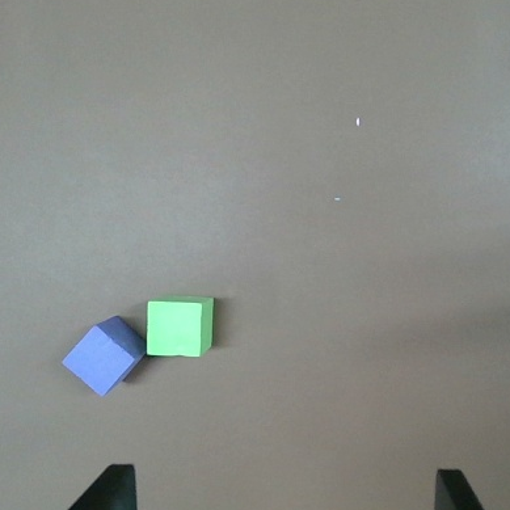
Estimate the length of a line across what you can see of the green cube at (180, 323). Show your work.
Physical size ≈ 6.4 cm
Edge pixels: (180, 296), (180, 354)
Size in pixels = 354 - 296 = 58 px
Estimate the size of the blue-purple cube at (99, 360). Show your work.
Physical size ≈ 7.8 cm
Edge pixels: (81, 379), (131, 329)
Size in pixels = √((131 - 81)² + (379 - 329)²) = 71 px
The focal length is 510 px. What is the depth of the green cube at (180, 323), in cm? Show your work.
Distance = focal length · physical size / size in pixels = 510 · 6.4 / 58 = 56.3 cm
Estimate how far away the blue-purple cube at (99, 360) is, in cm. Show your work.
Distance = focal length · physical size / size in pixels = 510 · 7.8 / 71 = 56.0 cm
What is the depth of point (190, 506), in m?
0.653
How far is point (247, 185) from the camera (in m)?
0.598
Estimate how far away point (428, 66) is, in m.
0.582
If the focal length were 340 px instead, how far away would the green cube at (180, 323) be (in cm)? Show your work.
Distance = focal length · physical size / size in pixels = 340 · 6.4 / 58 = 37.5 cm
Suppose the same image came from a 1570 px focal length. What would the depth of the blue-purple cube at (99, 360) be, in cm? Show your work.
Distance = focal length · physical size / size in pixels = 1570 · 7.8 / 71 = 172.5 cm
